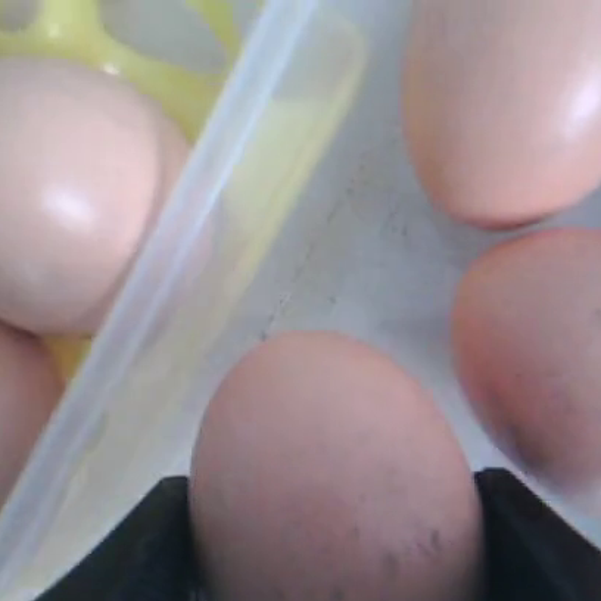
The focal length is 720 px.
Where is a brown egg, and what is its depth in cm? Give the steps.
Pixel: (338, 529)
Opposite edges: (193, 519), (480, 519)
Size in the image = 480 − 193 = 287 px
Physical size ≈ 3.9 cm
Distance from the camera = focal length × physical size ÷ size in the image = 720 × 3.9 ÷ 287 = 9.8 cm
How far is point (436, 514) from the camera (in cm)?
9.5
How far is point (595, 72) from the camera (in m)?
0.110
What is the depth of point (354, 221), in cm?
16.5
